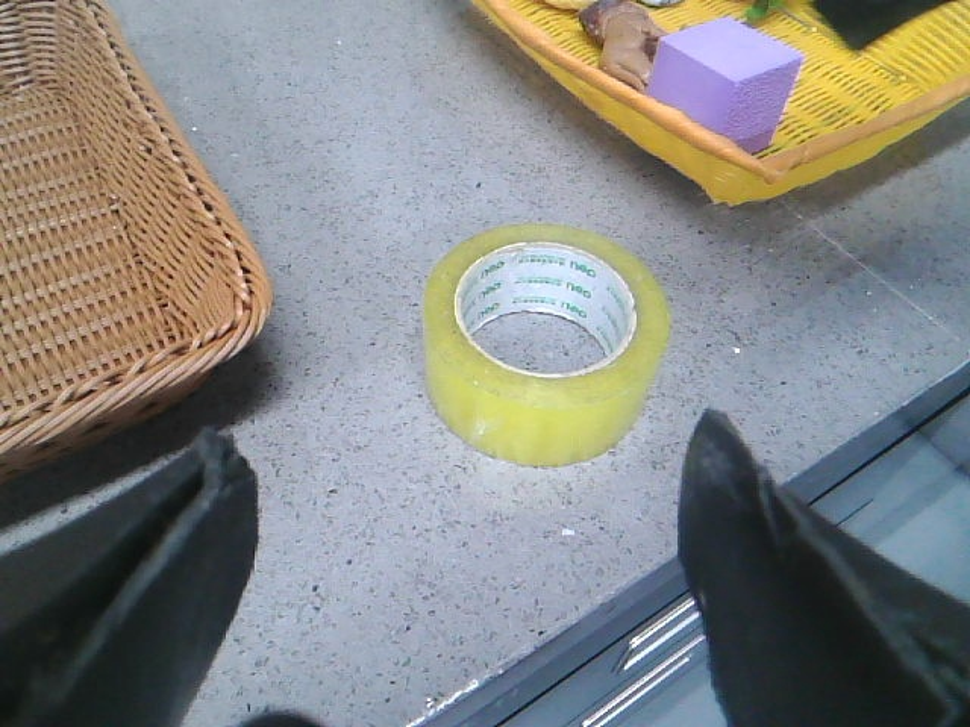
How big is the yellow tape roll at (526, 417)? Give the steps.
Real size ≈ 11.7 cm
Opposite edges: (547, 224), (547, 464)
Size in the image = 464 - 224 = 240 px
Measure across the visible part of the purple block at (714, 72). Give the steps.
Real size ≈ 8.3 cm
Opposite edges: (659, 46), (783, 106)
Size in the image = √((783 - 659)² + (106 - 46)²) = 138 px
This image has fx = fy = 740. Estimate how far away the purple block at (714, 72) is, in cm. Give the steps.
Distance = focal length · real size / size in the image = 740 · 8.3 / 138 = 44.5 cm
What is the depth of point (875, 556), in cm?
7.9
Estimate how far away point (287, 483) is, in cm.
32.2
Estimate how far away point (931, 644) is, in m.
0.066
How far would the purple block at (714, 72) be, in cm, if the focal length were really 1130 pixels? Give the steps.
Distance = focal length · real size / size in the image = 1130 · 8.3 / 138 = 68.0 cm
